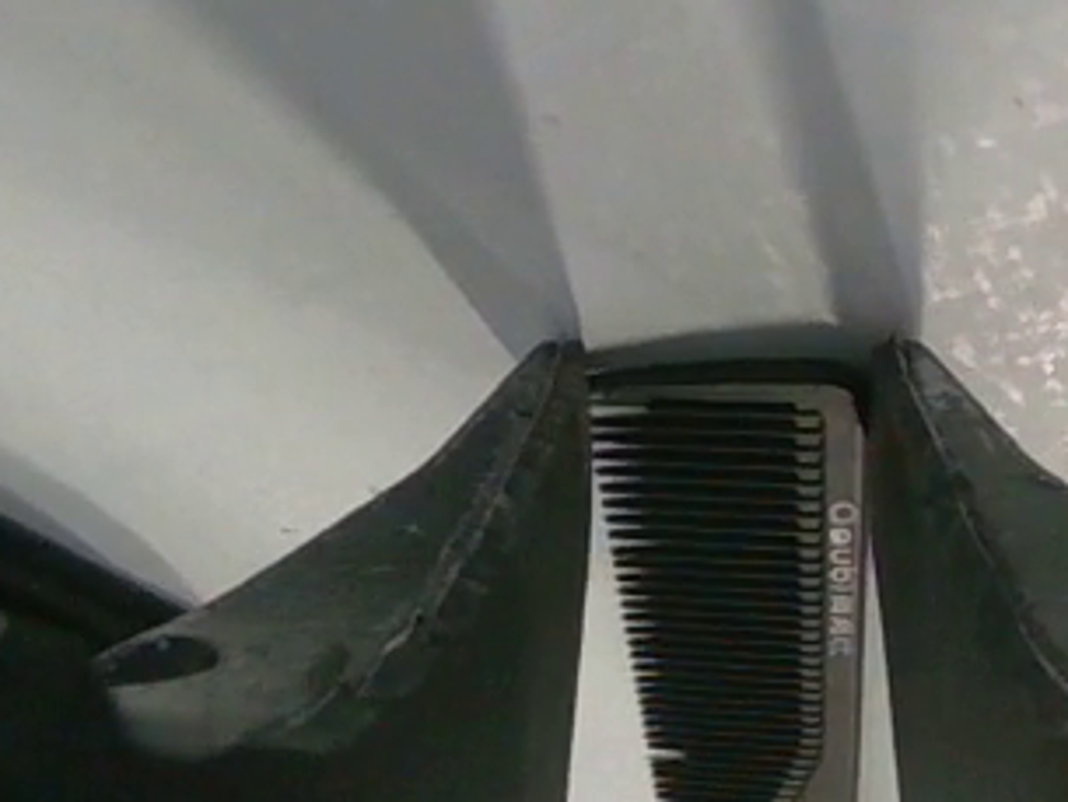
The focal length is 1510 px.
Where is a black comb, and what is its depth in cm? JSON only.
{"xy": [719, 453], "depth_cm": 15.6}
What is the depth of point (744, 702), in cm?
18.6
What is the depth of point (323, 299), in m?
0.144
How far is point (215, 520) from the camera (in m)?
0.168
